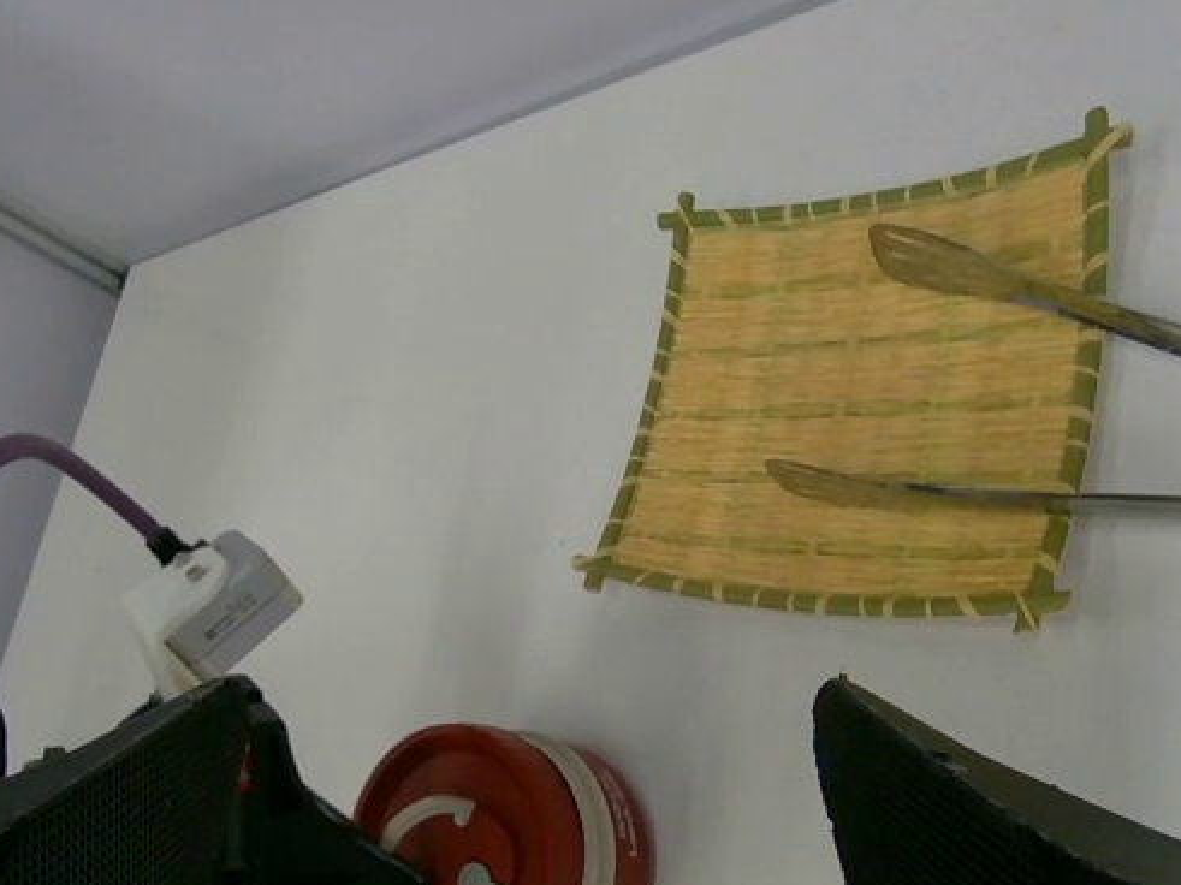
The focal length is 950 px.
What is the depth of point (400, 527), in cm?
59.7
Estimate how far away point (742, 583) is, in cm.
43.2
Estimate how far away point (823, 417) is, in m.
0.438
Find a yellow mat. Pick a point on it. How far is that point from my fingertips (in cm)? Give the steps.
Where the fingertips would meet: at (524, 692), depth ≈ 14.9 cm
Yellow mat: at (838, 388), depth ≈ 43.9 cm
Ahead = object depth - fingertip depth = 43.9 - 14.9 = 29.0 cm
Right of the fingertips ≈ 13.9 cm
Down from the fingertips ≈ -10.2 cm
Straight-line distance = sqrt(ahead^2 + right^2 + down^2) = sqrt(29.0^2 + 13.9^2 + (-10.2)^2) = 33.7 cm
